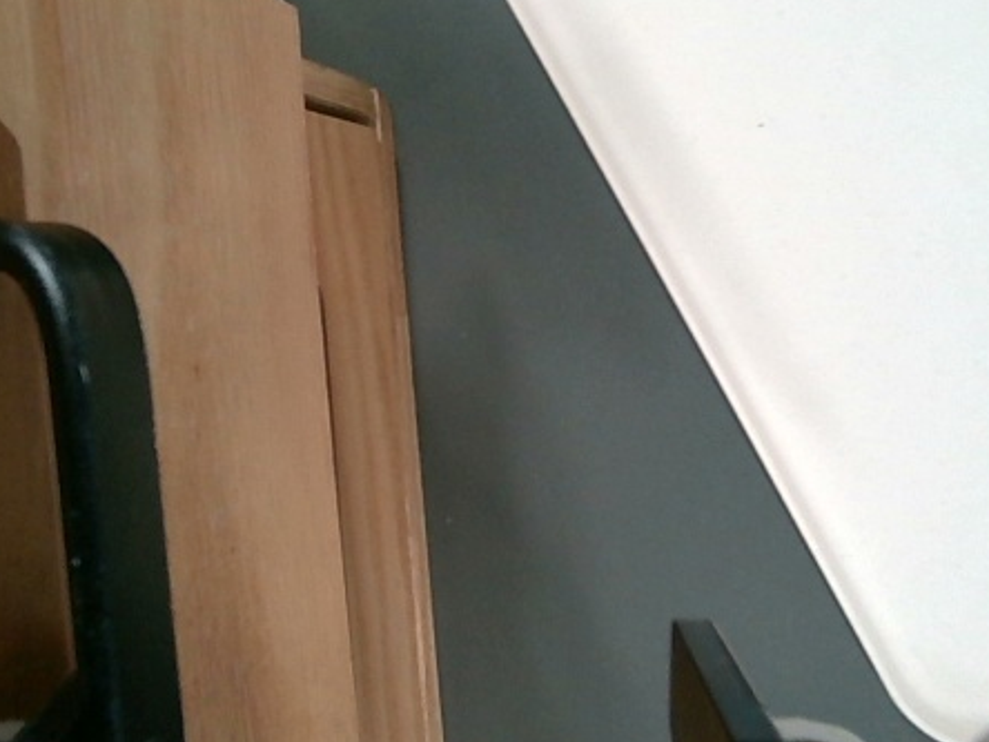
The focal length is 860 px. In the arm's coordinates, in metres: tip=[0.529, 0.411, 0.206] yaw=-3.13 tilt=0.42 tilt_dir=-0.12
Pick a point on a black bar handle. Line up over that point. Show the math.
Black bar handle: at (74, 284)
Spot straight below the gripper: (662, 428)
Gap right in the image ≈ -0.029 m
Gap up in the image ≈ 0.064 m
Image right, in the arm's axes = (cos(yaw), sin(yaw)) = (cos(-3.13), sin(-3.13)) = (-1.000, -0.012)
Image up, in the arm's axes = (-sin(yaw), cos(yaw)) = (0.012, -1.000)
Move = gap right × image right + gap up × image up = -0.029 × (-1.000, -0.012) + 0.064 × (0.012, -1.000) = (0.030, -0.064) m
New position = tip + move = (0.529, 0.411) + (0.030, -0.064) = (0.559, 0.347) m
Distance to move = √(0.030² + (-0.064)²) = 0.071 m
Lined up already (within 0.02 m)? 0.071 ≥ 0.02, so no
